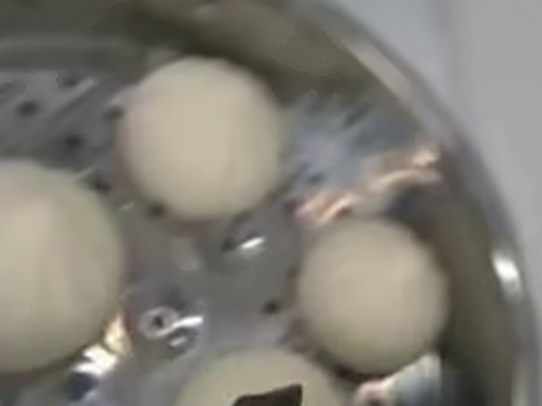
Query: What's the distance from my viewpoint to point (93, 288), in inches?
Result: 10.5 inches.
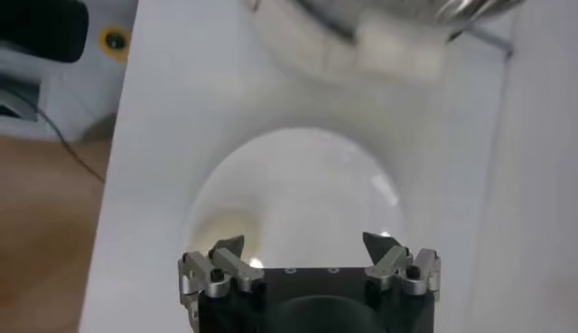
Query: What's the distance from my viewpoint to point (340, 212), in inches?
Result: 17.3 inches.
